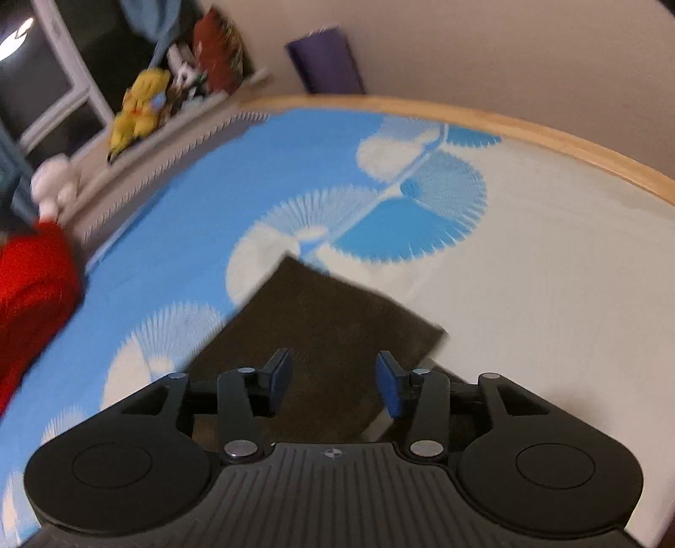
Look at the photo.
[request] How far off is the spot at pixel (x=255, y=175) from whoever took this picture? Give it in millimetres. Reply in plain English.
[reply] The spot at pixel (x=255, y=175) has a depth from the camera of 644 mm.
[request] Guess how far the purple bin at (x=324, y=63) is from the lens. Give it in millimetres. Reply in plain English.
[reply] Along the camera's viewing axis, the purple bin at (x=324, y=63) is 913 mm out.
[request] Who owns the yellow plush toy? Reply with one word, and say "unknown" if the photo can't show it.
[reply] Unknown
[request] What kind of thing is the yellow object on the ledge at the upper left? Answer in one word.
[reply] Toy
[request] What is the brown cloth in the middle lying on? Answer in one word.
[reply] Sheet
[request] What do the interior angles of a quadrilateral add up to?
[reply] 360 degrees
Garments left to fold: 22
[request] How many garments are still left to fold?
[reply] There are 22 garments left to fold.
